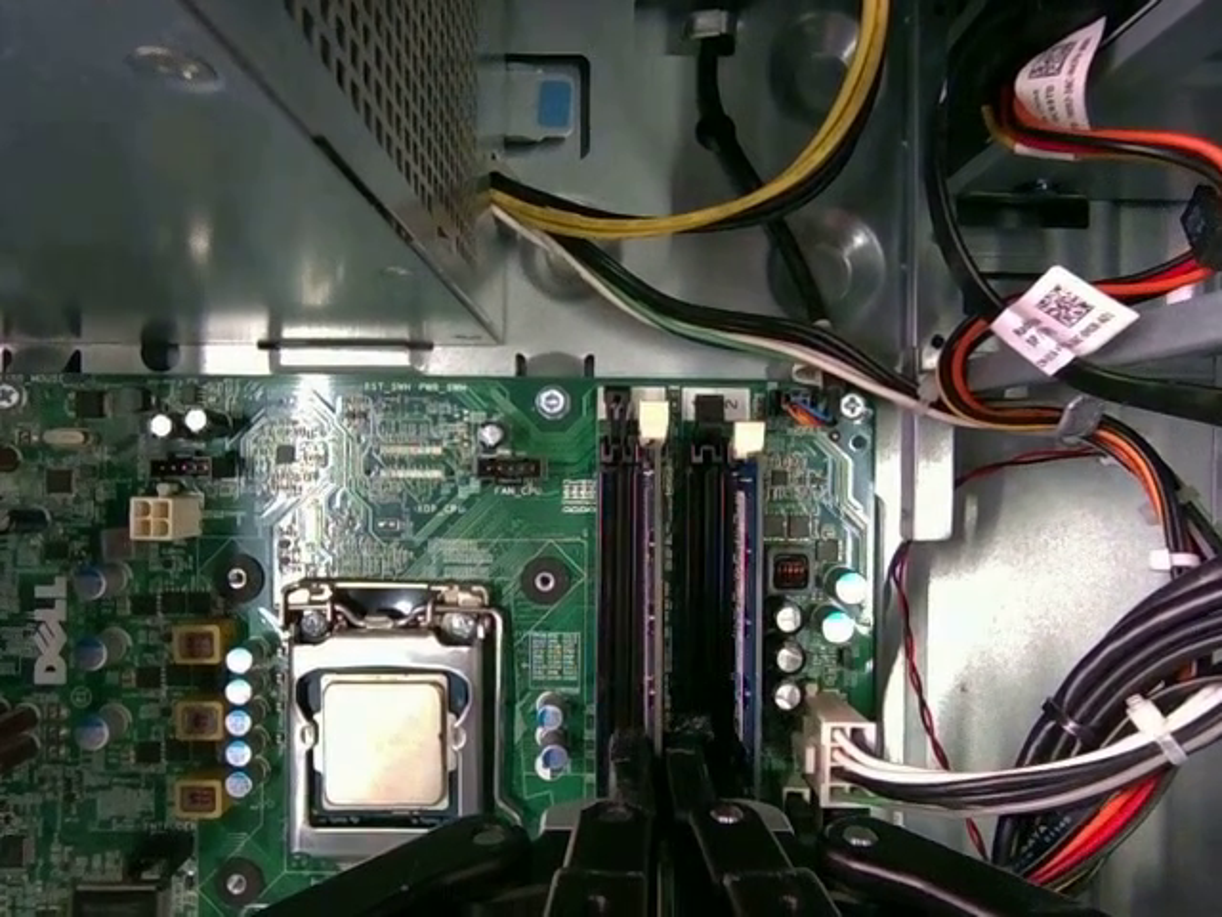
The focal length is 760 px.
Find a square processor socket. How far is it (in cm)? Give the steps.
Location: (384, 721)
Opposite edges: (381, 673), (381, 810)
Size in the image = 810 - 673 = 137 px
Physical size: about 3.4 cm
Depth = focal length * physical size / size in the image = 760 * 3.4 / 137 = 18.9 cm
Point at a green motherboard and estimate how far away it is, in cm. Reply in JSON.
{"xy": [312, 606], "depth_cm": 18.3}
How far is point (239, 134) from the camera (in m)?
0.068
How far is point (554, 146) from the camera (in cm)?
19.7
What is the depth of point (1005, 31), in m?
0.135
